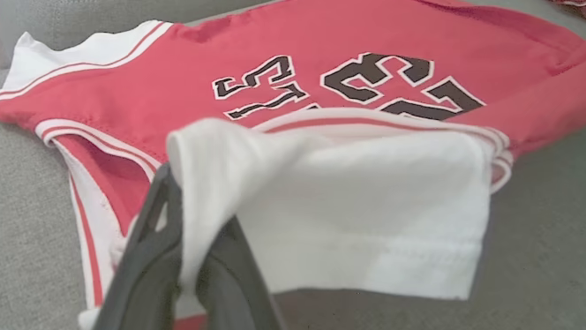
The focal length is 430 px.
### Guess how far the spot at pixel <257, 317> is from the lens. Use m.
about 0.068 m

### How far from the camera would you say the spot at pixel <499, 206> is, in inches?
about 10.3 in

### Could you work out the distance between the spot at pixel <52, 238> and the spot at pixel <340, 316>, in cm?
about 13.9 cm

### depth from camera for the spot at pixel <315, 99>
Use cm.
about 29.2 cm

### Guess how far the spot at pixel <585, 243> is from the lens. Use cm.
about 25.6 cm

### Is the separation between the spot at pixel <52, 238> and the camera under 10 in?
yes

